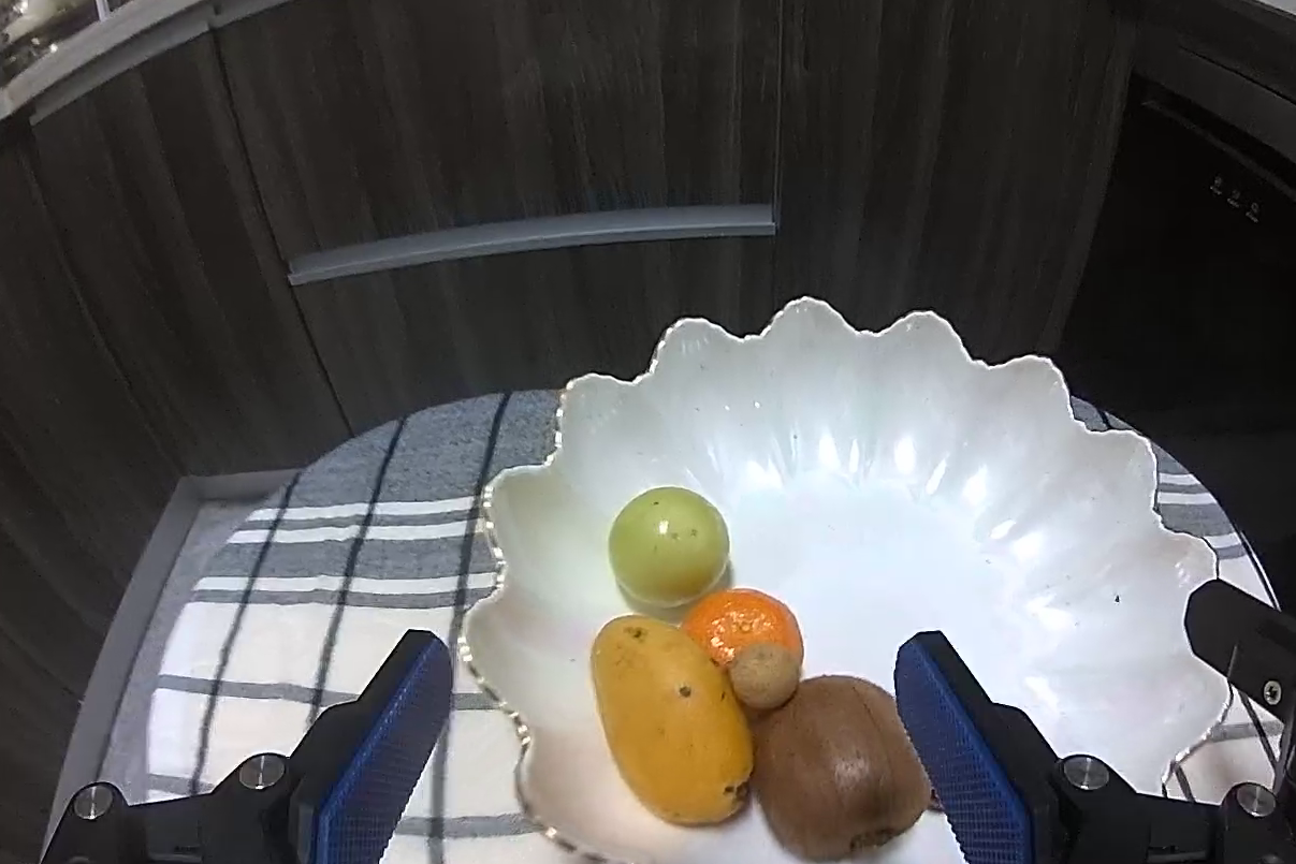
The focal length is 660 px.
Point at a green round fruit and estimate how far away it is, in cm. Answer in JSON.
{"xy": [668, 545], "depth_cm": 24.5}
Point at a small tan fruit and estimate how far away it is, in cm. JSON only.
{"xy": [765, 676], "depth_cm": 19.5}
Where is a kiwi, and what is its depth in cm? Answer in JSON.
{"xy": [843, 765], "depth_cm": 17.7}
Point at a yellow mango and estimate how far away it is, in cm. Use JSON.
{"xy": [673, 733], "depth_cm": 18.7}
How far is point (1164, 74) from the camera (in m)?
0.45
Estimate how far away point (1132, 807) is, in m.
0.06
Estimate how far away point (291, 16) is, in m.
0.47
